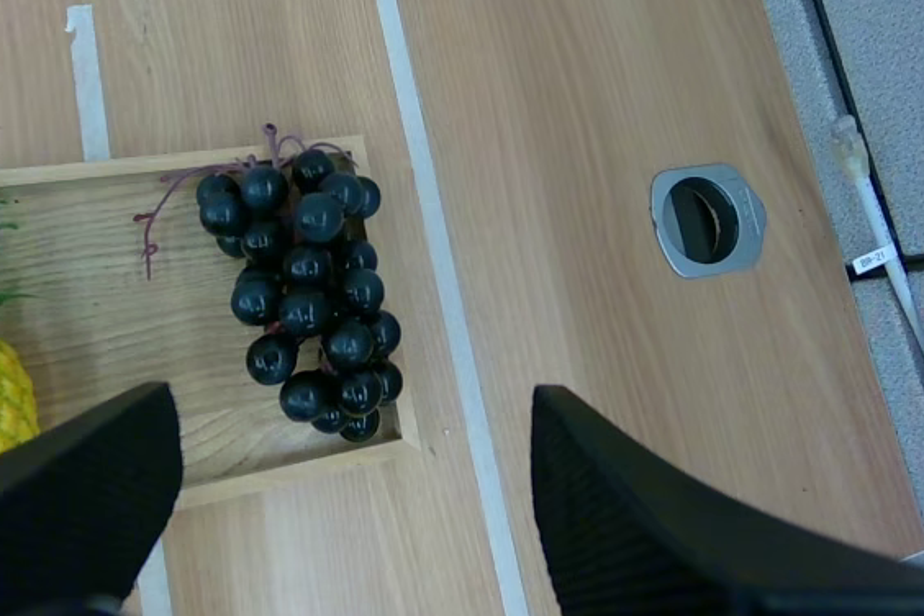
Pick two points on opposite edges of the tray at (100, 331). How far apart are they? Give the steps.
Actual span ~ 16.0 cm
Edge pixels: (158, 156), (234, 495)
Apparent span = sqrt((234 - 158)**2 + (495 - 156)**2) = 347 px
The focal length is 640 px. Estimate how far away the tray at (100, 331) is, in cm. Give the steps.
Distance = focal length * actual span / apparent span = 640 * 16.0 / 347 = 29.5 cm
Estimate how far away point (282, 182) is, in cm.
28.6
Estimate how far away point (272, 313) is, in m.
0.262
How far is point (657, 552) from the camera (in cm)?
6.5
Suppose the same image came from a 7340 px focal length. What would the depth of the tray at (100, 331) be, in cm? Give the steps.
Distance = focal length * actual span / apparent span = 7340 * 16.0 / 347 = 338.4 cm
